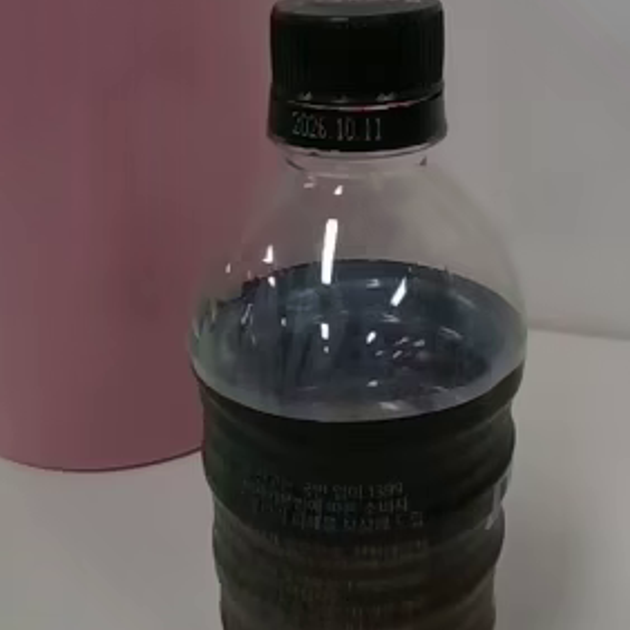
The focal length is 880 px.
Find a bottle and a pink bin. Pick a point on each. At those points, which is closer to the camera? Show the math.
Bottle: pixel (358, 432), depth ≈ 15.8 cm
Pink bin: pixel (56, 97), depth ≈ 26.5 cm
Depths: 15.8 < 26.5
Closer to the camera: bottle
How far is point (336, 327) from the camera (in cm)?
15.9
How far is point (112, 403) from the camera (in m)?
0.33
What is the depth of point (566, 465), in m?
0.33
